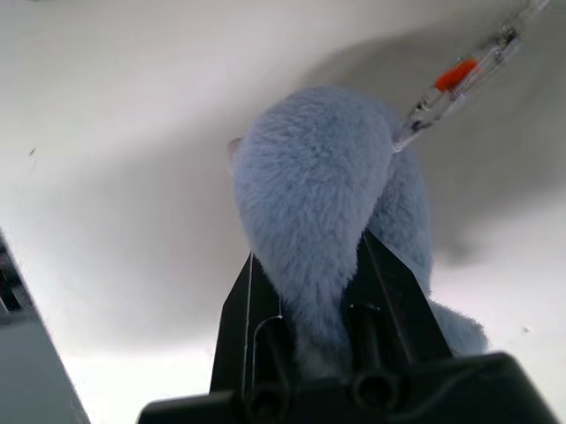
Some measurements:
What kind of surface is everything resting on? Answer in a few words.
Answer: A plain, pale, whitish surface
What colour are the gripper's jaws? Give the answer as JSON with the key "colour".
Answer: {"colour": "black"}
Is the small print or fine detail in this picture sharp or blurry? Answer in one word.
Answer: Blurry
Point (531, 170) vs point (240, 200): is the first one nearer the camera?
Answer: no
